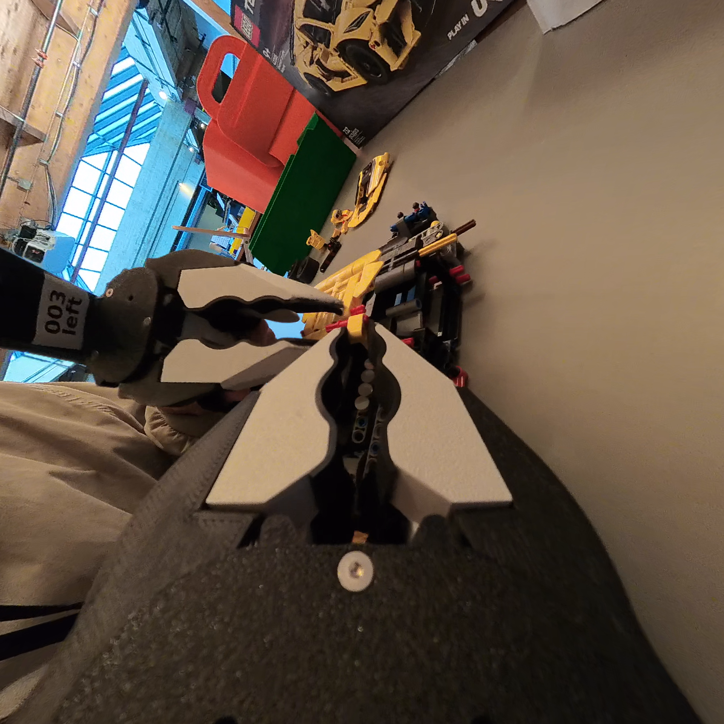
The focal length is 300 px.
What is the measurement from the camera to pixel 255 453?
0.075 meters

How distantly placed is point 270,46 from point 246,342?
577 mm

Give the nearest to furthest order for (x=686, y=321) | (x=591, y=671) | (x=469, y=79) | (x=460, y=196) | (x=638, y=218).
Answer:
1. (x=591, y=671)
2. (x=686, y=321)
3. (x=638, y=218)
4. (x=460, y=196)
5. (x=469, y=79)

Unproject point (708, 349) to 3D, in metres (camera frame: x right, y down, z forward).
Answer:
(0.109, -0.004, 0.096)

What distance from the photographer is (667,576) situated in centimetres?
8.6

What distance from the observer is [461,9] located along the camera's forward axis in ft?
1.021

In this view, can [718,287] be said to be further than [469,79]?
No

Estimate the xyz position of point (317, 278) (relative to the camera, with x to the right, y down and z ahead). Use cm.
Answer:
(-7.5, -14.1, 51.6)

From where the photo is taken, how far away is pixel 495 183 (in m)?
0.215

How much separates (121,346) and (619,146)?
0.283 m

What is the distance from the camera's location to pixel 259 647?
0.042 m

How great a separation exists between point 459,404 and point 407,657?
60mm

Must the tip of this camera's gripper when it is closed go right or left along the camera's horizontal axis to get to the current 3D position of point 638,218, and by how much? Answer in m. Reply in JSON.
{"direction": "right", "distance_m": 0.117}

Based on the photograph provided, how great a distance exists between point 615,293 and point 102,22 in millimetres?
6278

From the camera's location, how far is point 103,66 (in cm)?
379.5

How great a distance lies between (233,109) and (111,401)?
675mm

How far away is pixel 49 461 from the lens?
0.959ft

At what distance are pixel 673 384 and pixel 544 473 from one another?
7.0 centimetres

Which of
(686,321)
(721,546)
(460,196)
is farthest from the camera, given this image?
(460,196)

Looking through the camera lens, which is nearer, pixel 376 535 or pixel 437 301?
pixel 376 535

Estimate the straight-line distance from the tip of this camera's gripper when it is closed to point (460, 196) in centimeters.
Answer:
17.1

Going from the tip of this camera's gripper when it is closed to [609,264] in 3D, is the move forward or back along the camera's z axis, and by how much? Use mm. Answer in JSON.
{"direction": "back", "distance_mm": 22}

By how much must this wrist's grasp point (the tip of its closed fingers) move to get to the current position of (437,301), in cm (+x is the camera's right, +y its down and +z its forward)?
(4.6, -2.1, 3.0)

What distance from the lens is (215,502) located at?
6.4 cm

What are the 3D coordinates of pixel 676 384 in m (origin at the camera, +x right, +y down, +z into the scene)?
(0.102, 0.007, 0.099)

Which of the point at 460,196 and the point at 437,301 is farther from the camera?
the point at 460,196

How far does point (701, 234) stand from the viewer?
4.25 inches
